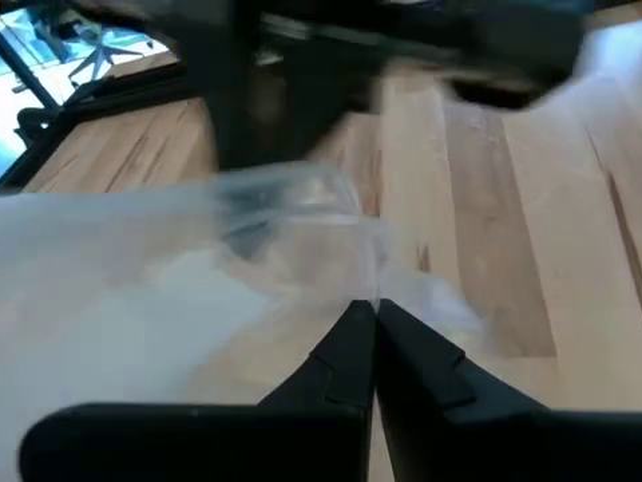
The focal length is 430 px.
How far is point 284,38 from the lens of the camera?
14.7 centimetres

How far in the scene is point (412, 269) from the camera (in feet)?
0.934

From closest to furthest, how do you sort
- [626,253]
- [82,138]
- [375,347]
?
[375,347] < [626,253] < [82,138]

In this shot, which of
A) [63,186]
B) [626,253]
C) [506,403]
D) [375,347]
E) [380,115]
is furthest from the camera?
[63,186]

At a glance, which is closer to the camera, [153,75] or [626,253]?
[626,253]

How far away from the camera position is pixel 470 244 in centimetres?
28.5

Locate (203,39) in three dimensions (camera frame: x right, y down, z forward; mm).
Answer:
(-39, -67, 145)

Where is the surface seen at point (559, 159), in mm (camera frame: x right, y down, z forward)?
(172, -58, 310)

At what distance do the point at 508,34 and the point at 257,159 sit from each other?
0.304 feet

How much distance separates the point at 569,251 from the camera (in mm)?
260

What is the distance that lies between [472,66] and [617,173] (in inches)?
8.35

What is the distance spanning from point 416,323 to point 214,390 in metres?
0.201

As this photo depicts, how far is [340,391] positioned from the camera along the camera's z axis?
0.201ft

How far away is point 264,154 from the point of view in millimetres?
162

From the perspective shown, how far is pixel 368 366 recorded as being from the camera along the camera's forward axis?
7.0 cm

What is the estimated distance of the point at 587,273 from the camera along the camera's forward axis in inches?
9.72

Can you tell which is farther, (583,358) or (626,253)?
(626,253)

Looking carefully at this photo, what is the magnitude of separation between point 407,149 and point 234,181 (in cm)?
23.6

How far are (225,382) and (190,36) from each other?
0.626 feet

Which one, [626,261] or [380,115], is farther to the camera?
[380,115]

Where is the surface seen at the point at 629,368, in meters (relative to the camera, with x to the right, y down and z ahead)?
(0.151, 0.062, 0.209)

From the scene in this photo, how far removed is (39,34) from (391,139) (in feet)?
12.488

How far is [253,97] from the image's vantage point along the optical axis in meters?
0.153
